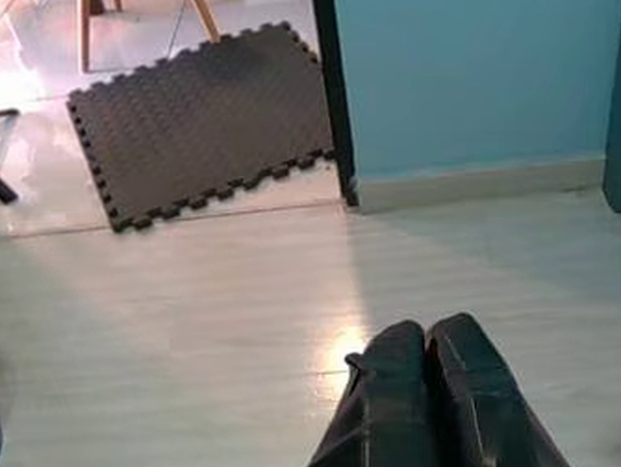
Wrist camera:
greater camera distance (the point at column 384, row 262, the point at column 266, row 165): The point at column 266, row 165.
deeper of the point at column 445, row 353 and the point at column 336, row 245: The point at column 336, row 245.
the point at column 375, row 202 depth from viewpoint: 4 ft.
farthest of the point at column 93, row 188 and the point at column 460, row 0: The point at column 93, row 188.
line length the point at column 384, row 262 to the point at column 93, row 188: 2 ft.
